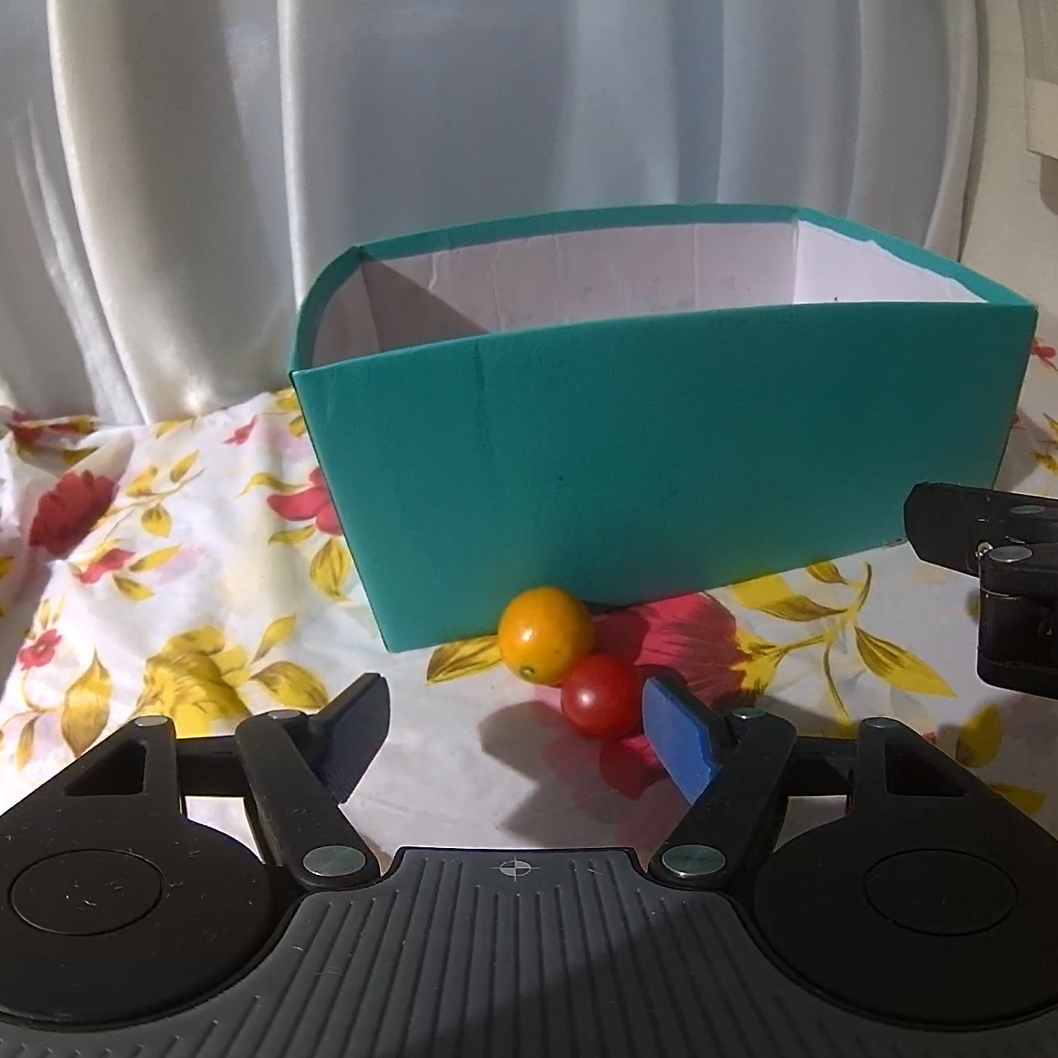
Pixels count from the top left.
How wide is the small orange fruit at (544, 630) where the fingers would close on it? 1.2 in
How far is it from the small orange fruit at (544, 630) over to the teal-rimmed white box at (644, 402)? About 2.9 in.
